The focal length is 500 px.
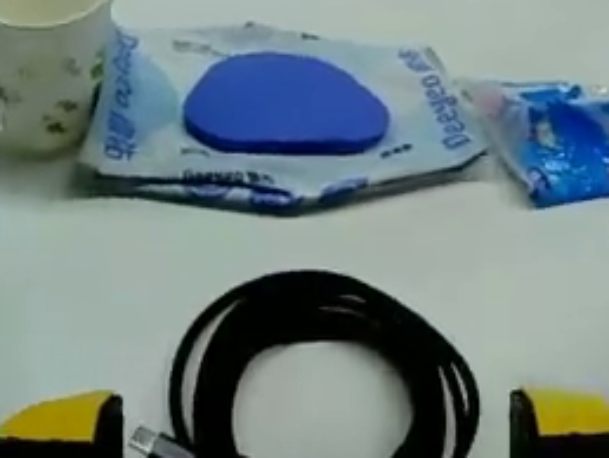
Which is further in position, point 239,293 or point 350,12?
point 350,12

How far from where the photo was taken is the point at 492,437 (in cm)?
18.5

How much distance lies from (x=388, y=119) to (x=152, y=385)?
0.612 feet

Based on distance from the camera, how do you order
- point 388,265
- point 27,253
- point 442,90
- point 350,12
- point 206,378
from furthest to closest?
point 350,12 → point 442,90 → point 388,265 → point 27,253 → point 206,378

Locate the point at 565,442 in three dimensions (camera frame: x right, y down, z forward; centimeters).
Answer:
(5.3, 4.5, 8.6)

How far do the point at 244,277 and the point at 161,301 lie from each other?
37mm

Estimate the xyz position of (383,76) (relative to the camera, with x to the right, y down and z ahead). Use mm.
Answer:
(49, -93, 295)

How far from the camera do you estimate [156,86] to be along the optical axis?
250 millimetres

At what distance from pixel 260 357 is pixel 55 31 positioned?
14.9 cm

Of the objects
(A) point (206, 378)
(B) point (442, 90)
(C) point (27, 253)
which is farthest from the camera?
(B) point (442, 90)

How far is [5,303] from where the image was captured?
177mm

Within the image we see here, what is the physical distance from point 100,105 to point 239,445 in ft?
0.526

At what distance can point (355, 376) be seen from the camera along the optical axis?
19.3cm

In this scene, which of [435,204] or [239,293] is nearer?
[239,293]

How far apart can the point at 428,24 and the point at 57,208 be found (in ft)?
1.053

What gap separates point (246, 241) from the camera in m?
0.221

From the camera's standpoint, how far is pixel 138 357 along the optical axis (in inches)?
7.05

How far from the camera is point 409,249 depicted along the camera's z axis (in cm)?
23.6

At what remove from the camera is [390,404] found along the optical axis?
18.8cm

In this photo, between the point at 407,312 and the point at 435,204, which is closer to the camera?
the point at 407,312

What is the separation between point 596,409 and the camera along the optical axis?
3.80 inches

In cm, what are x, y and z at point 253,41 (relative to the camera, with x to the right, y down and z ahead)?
(-3.1, -11.3, 28.7)

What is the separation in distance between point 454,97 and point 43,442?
275 mm
